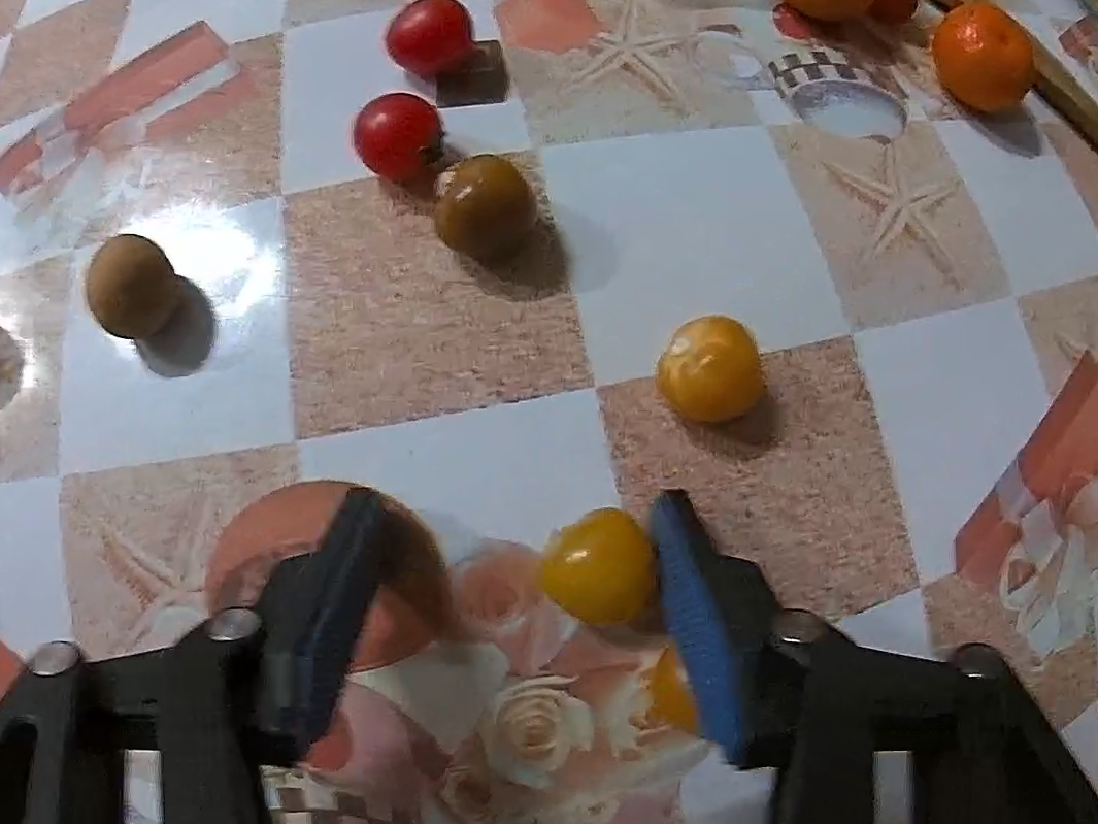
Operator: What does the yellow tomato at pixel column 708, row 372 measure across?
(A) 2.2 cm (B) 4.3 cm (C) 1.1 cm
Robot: (A) 2.2 cm
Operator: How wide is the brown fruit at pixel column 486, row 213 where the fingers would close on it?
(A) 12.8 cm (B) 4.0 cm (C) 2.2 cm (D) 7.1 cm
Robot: (C) 2.2 cm
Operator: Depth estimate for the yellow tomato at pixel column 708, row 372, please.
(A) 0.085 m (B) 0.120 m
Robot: (B) 0.120 m
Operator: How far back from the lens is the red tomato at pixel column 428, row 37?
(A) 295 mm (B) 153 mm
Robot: (B) 153 mm
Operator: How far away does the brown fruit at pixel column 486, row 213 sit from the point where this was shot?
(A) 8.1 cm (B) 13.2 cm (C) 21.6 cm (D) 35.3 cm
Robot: (B) 13.2 cm
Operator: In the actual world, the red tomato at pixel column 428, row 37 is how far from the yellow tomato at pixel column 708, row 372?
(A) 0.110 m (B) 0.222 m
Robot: (A) 0.110 m
